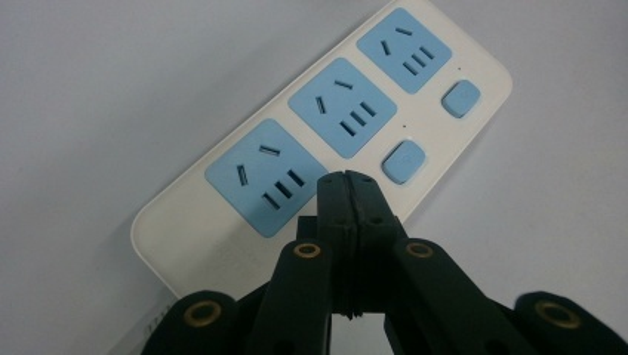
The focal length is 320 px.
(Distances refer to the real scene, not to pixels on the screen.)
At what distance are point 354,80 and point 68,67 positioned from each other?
0.133 m

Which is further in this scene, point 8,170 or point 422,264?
point 8,170

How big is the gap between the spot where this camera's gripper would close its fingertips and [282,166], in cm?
2.6

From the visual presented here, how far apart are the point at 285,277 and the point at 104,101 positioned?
13.7cm

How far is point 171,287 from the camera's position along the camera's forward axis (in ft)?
0.347

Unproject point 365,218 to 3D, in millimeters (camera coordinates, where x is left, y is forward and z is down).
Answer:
(-12, 78, 10)

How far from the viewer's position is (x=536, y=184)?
169mm

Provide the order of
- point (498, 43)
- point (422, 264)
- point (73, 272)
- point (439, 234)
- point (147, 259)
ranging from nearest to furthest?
point (422, 264) < point (147, 259) < point (73, 272) < point (439, 234) < point (498, 43)

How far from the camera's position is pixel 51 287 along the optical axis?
0.126 m

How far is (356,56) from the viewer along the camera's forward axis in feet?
0.454

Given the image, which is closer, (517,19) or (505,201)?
(505,201)

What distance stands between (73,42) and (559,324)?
20.6 cm

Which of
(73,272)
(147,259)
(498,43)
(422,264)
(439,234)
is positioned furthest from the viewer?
(498,43)

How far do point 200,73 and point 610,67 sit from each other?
0.243 meters

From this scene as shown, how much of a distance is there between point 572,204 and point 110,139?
23.2 cm

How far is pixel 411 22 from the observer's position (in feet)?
0.484

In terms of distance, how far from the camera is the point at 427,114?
0.446ft

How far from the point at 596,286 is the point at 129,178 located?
22.9 centimetres

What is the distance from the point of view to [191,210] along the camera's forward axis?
0.369ft

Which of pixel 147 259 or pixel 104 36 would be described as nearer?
pixel 147 259

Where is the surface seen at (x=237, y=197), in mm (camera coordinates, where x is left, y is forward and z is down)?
(27, 116, 7)

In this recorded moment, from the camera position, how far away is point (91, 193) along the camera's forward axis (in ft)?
0.449

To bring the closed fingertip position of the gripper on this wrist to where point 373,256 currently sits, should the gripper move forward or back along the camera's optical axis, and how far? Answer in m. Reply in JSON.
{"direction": "back", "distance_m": 0.037}

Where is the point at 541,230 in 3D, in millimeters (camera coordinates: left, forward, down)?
(-116, 163, 27)

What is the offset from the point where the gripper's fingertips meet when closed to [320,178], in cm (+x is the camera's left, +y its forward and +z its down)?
(0.7, 0.6, -0.7)

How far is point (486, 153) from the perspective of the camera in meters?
0.170

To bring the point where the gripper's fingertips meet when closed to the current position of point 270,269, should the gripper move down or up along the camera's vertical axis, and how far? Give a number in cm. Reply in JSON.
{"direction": "down", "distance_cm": 2.4}
